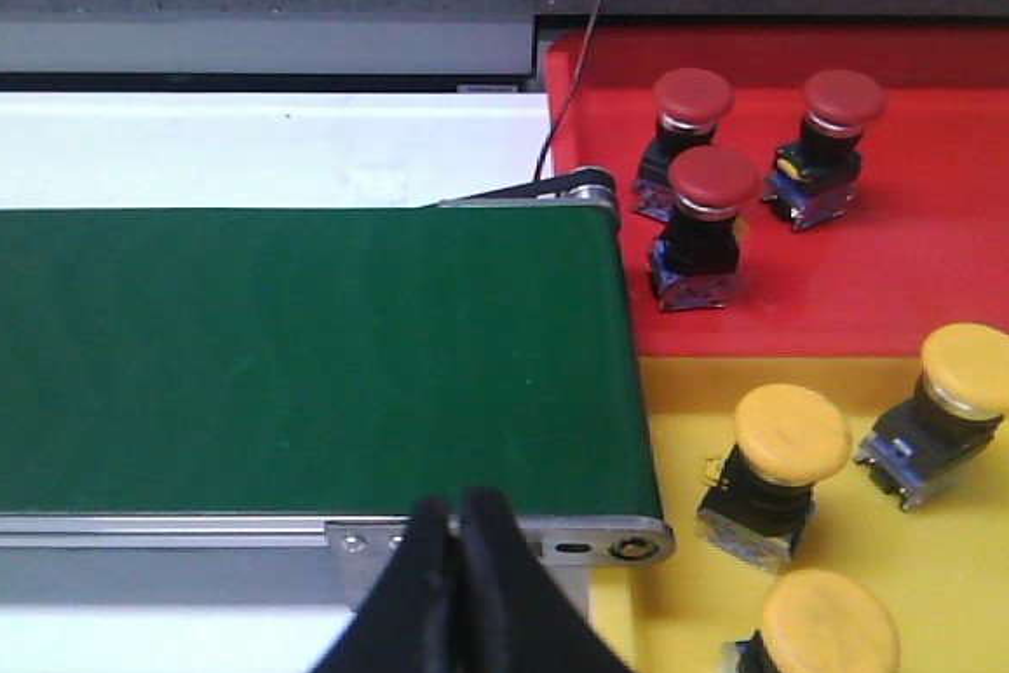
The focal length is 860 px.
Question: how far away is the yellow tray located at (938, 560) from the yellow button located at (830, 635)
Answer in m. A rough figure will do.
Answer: Estimated: 0.13 m.

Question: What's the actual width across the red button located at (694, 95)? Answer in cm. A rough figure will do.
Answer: The red button located at (694, 95): about 4 cm.

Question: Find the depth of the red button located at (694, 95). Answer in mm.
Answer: Roughly 411 mm.

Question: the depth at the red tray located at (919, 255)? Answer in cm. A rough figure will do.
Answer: Close to 44 cm.

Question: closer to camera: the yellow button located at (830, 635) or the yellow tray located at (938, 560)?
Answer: I'd say the yellow button.

